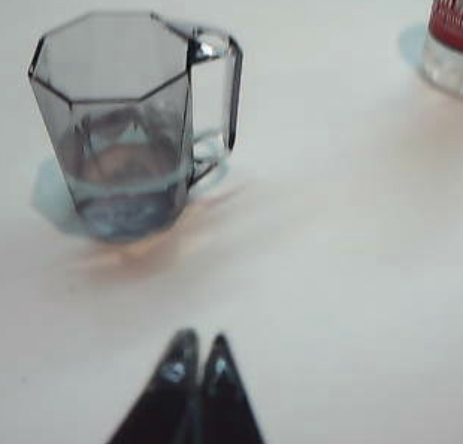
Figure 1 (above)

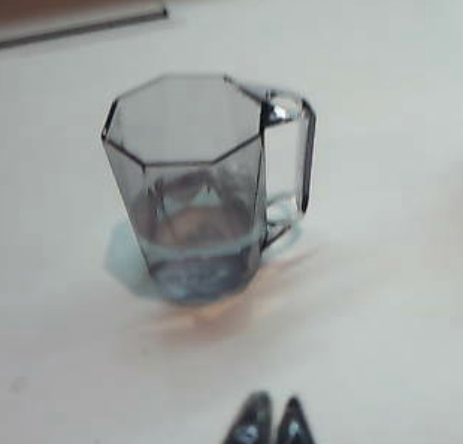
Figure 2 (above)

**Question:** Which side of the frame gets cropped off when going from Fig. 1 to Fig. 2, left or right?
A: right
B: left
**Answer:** A

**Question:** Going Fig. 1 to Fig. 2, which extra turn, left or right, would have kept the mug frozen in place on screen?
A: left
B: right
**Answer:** B

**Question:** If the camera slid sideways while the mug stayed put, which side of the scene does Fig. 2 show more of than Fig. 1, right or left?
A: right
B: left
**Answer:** B

